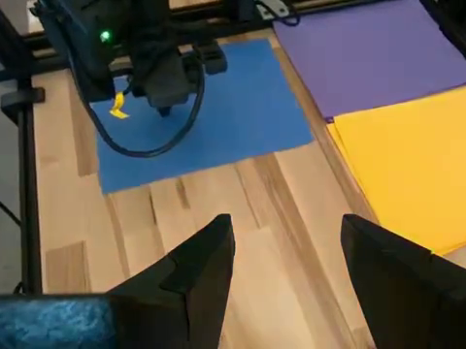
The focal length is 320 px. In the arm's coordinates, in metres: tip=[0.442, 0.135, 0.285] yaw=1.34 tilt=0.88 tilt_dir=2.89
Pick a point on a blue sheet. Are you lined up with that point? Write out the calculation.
Blue sheet: pixel (251, 122)
Where the gripper would land, going straight down: (267, 315)
Gap right in the image ≈ -0.024 m
Gap up in the image ≈ 0.274 m
Image right, in the arm's axes = (cos(yaw), sin(yaw)) = (cos(1.34), sin(1.34)) = (0.229, 0.973)
Image up, in the arm's axes = (-sin(yaw), cos(yaw)) = (-0.973, 0.229)
Move = gap right × image right + gap up × image up = -0.024 × (0.229, 0.973) + 0.274 × (-0.973, 0.229) = (-0.272, 0.039) m
Goal = tip + move = (0.442, 0.135) + (-0.272, 0.039) = (0.170, 0.174) m
Distance to move = √((-0.272)² + 0.039²) = 0.275 m
Lined up (within 0.02 m)? 0.275 ≥ 0.02, so no
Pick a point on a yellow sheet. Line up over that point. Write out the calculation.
Yellow sheet: pixel (459, 175)
Where the gripper would land, going straight down: (267, 315)
Gap right in the image ≈ 0.283 m
Gap up in the image ≈ 0.190 m
Image right, in the arm's axes = (cos(yaw), sin(yaw)) = (cos(1.34), sin(1.34)) = (0.229, 0.973)
Image up, in the arm's axes = (-sin(yaw), cos(yaw)) = (-0.973, 0.229)
Move = gap right × image right + gap up × image up = 0.283 × (0.229, 0.973) + 0.190 × (-0.973, 0.229) = (-0.120, 0.319) m
Goal = tip + move = (0.442, 0.135) + (-0.120, 0.319) = (0.322, 0.454) m
Distance to move = √((-0.120)² + 0.319²) = 0.341 m
Lined up before the move (within 0.02 m)? 0.341 ≥ 0.02, so no
